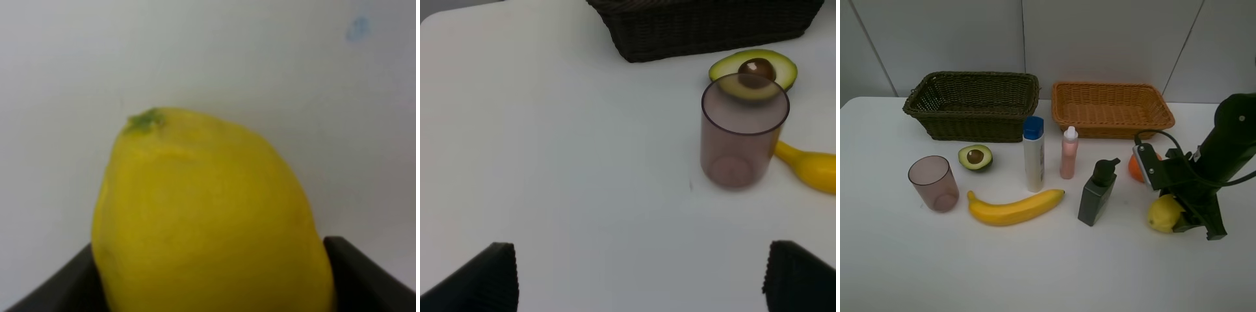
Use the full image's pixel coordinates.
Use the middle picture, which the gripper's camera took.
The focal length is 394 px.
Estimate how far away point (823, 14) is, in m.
0.516
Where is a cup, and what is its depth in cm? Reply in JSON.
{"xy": [743, 134], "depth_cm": 29.5}
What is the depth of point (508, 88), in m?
0.468
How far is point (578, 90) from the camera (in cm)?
46.0
